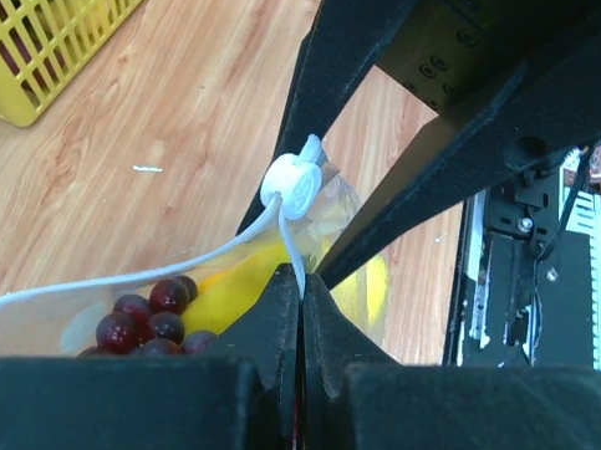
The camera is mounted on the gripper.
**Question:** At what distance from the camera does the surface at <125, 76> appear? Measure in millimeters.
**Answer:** The camera is 490 millimeters from the surface at <125, 76>.

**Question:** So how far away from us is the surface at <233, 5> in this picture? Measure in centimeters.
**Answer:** Roughly 54.7 centimeters.

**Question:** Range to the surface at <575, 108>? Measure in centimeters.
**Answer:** The camera is 10.0 centimeters from the surface at <575, 108>.

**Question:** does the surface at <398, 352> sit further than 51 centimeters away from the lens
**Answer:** no

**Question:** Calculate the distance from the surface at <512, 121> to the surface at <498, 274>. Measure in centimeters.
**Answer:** Straight line: 36.4 centimeters.

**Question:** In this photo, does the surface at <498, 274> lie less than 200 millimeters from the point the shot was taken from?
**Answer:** no

